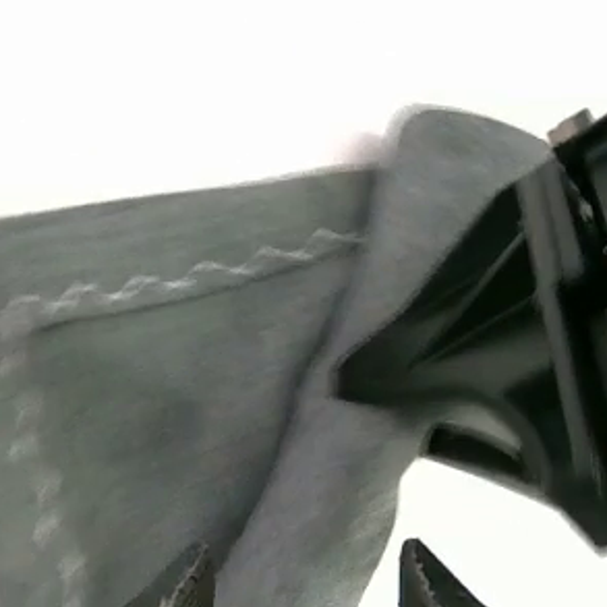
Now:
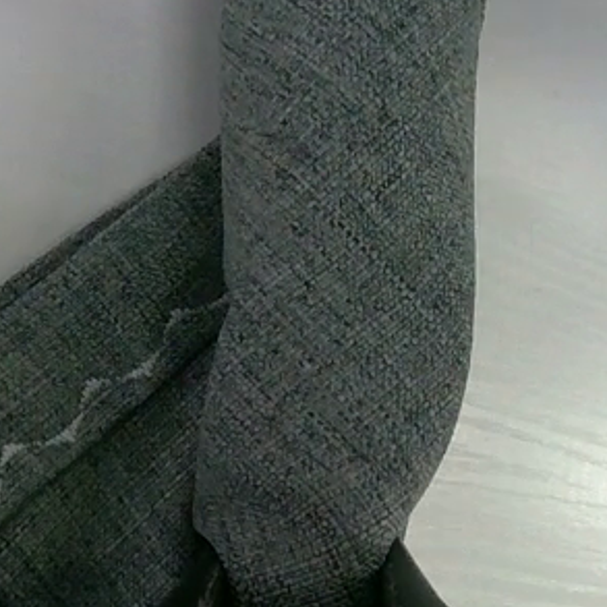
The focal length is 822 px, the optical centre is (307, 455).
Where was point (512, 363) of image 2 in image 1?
hidden
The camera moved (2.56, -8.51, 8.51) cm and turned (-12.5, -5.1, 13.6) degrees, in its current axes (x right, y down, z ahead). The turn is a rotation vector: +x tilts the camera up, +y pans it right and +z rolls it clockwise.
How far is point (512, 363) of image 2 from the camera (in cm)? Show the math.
In image 1: hidden, so can't triangulate
Depth ≈ 18.0 cm
